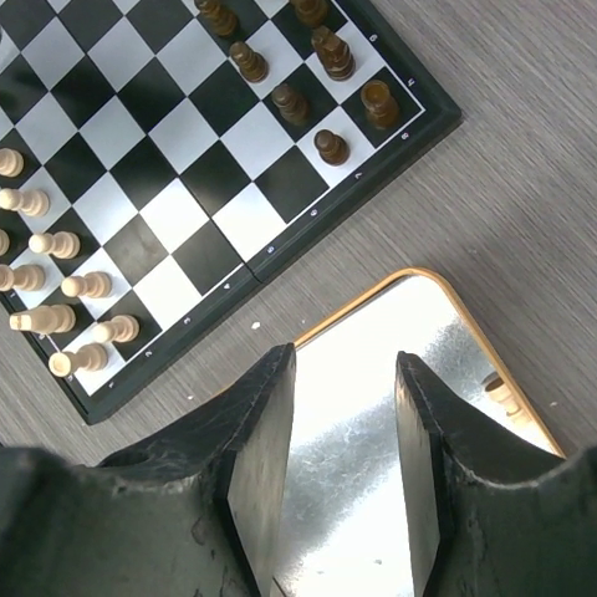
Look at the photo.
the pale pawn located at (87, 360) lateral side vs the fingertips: left
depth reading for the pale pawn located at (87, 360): 31.2 cm
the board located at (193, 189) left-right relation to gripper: left
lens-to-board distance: 30.7 cm
